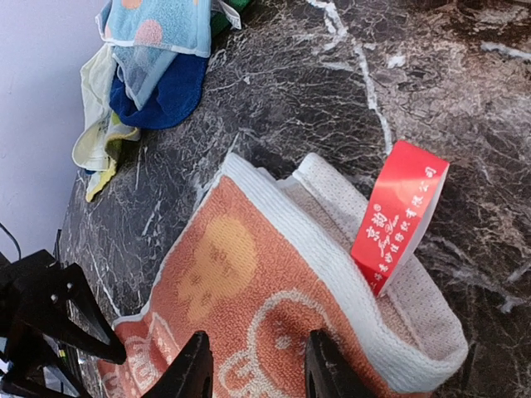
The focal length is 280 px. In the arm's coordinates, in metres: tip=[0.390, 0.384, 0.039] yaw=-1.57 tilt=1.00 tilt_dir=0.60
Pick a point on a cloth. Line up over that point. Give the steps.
Cloth: at (259, 269)
Spot straight below the gripper: (274, 340)
Gap right in the picture ≈ -0.009 m
Gap up in the picture ≈ 0.029 m
Picture right, in the arm's axes = (cos(yaw), sin(yaw)) = (cos(-1.57), sin(-1.57)) = (0.001, -1.000)
Picture up, in the arm's axes = (-sin(yaw), cos(yaw)) = (1.000, 0.001)
Move = gap right × picture right + gap up × picture up = -0.009 × (0.001, -1.000) + 0.029 × (1.000, 0.001) = (0.029, 0.009) m
Goal = tip + move = (0.390, 0.384) + (0.029, 0.009) = (0.419, 0.393) m
Length of the move = √(0.029² + 0.009²) = 0.030 m
Lined up before the move (within 0.02 m)? 0.030 ≥ 0.02, so no
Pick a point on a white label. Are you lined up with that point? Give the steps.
White label: at (231, 14)
Spot straight below the gripper: (274, 340)
Gap right in the picture ≈ -0.036 m
Gap up in the picture ≈ 0.220 m
Picture right, in the arm's axes = (cos(yaw), sin(yaw)) = (cos(-1.57), sin(-1.57)) = (0.001, -1.000)
Picture up, in the arm's axes = (-sin(yaw), cos(yaw)) = (1.000, 0.001)
Move = gap right × picture right + gap up × picture up = -0.036 × (0.001, -1.000) + 0.220 × (1.000, 0.001) = (0.220, 0.036) m
Goal = tip + move = (0.390, 0.384) + (0.220, 0.036) = (0.610, 0.420) m
Length of the move = √(0.220² + 0.036²) = 0.223 m
Lined up (within 0.02 m)? 0.223 ≥ 0.02, so no
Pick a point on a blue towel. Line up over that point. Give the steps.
Blue towel: at (176, 97)
Spot straight below the gripper: (274, 340)
Gap right in the picture ≈ -0.108 m
Gap up in the picture ≈ 0.176 m
Picture right, in the arm's axes = (cos(yaw), sin(yaw)) = (cos(-1.57), sin(-1.57)) = (0.001, -1.000)
Picture up, in the arm's axes = (-sin(yaw), cos(yaw)) = (1.000, 0.001)
Move = gap right × picture right + gap up × picture up = -0.108 × (0.001, -1.000) + 0.176 × (1.000, 0.001) = (0.176, 0.108) m
Goal = tip + move = (0.390, 0.384) + (0.176, 0.108) = (0.566, 0.492) m
Length of the move = √(0.176² + 0.108²) = 0.206 m
Lined up before the move (within 0.02 m)? 0.206 ≥ 0.02, so no
